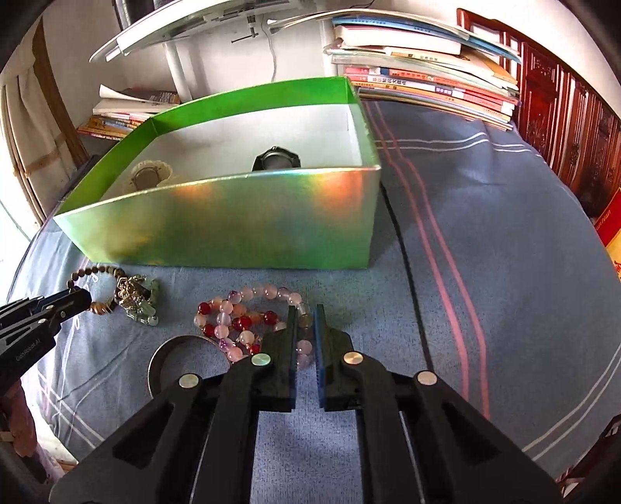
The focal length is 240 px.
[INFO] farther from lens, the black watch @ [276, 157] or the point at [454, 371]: The black watch @ [276, 157].
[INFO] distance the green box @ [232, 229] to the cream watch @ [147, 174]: 18.7 cm.
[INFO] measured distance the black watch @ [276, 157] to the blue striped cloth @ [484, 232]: 18.2 cm.
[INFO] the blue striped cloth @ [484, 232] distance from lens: 15.0 cm.
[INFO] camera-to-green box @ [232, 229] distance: 12.3 cm.
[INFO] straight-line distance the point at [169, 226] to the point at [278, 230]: 6.6 cm.
